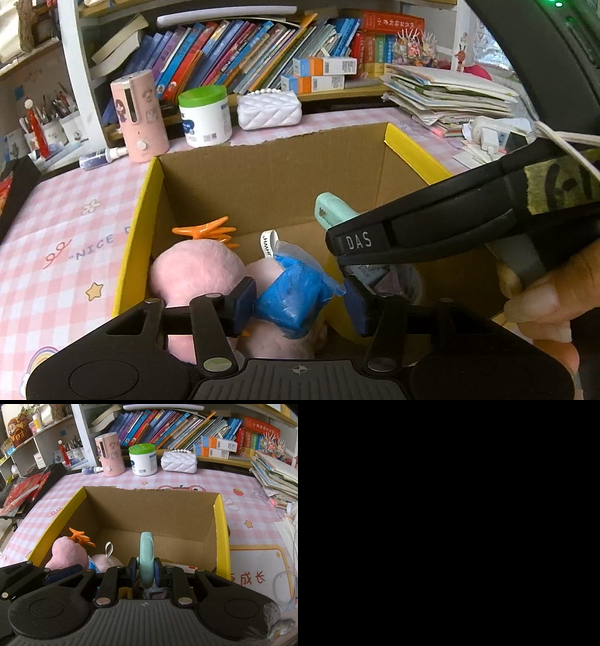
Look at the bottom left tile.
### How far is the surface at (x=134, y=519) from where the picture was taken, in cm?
It's about 26.6 cm away.

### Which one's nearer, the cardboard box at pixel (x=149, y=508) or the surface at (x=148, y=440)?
Going with the cardboard box at pixel (x=149, y=508).

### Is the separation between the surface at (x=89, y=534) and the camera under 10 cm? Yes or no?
No

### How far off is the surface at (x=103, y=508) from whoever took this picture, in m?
The depth is 0.267 m.

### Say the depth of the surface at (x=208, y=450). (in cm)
44.0 cm, roughly.

